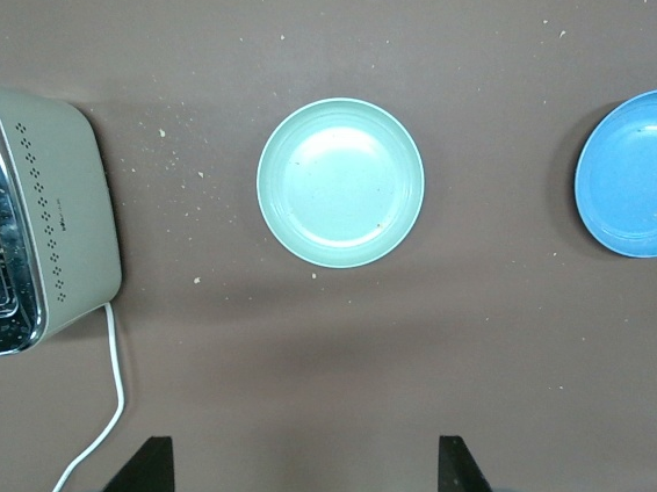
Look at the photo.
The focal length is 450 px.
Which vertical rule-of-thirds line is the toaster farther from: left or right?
right
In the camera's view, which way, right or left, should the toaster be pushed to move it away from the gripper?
left
